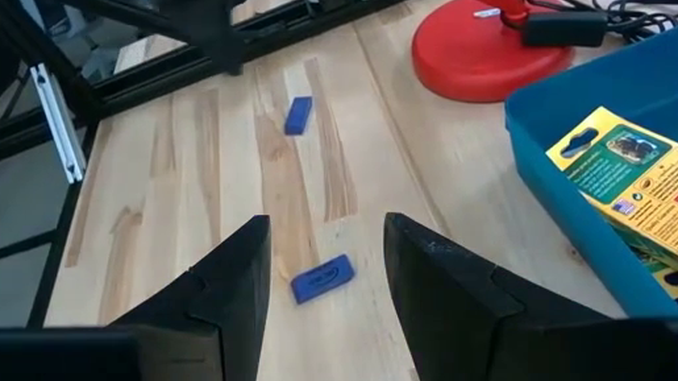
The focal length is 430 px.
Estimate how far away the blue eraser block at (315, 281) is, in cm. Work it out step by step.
Physical span: about 4.8 cm
Edges: (294, 292), (351, 265)
Span in the image = sqrt((351 - 294)^2 + (292 - 265)^2) = 63 px
Depth = focal length * physical span / span in the image = 430 * 4.8 / 63 = 32.8 cm
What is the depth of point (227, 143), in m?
0.478
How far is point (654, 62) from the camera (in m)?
0.301
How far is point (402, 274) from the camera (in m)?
0.094
